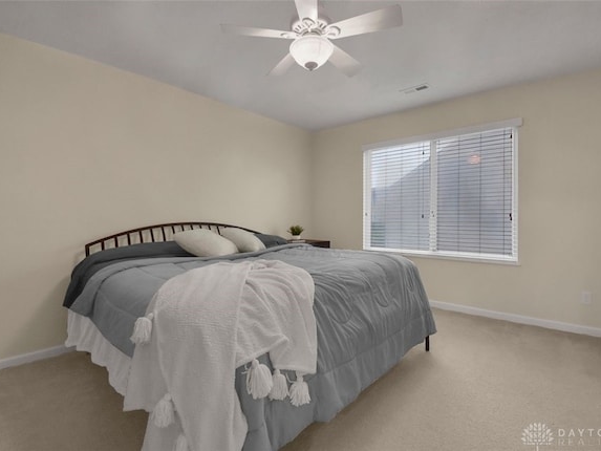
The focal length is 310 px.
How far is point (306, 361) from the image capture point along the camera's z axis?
1.36 m

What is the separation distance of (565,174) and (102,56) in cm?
454

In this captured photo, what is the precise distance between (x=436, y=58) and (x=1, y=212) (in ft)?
12.4

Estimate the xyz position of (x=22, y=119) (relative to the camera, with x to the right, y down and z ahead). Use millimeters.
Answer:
(-2221, -852, 2503)

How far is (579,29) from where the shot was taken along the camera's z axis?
92.0 inches

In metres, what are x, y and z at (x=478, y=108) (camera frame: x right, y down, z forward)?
(2.07, -1.36, 3.58)

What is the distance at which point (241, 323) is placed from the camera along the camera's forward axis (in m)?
1.24

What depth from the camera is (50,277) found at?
2.63 meters

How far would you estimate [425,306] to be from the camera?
2538 millimetres

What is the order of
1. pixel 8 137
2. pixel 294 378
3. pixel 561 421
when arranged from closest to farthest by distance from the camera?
pixel 294 378 < pixel 561 421 < pixel 8 137

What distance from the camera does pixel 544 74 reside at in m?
3.08

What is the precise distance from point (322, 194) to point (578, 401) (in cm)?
380

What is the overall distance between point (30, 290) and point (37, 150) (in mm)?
1140

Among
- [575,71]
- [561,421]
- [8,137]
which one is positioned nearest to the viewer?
[561,421]

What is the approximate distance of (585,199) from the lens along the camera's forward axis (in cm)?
301

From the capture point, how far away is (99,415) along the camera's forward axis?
1.81m

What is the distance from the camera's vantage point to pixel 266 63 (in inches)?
113

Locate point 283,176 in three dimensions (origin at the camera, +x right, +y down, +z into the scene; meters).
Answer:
(-0.25, -0.74, 4.71)

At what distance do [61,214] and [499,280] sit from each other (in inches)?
174

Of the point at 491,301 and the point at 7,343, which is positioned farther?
the point at 491,301

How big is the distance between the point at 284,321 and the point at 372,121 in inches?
150

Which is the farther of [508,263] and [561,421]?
[508,263]
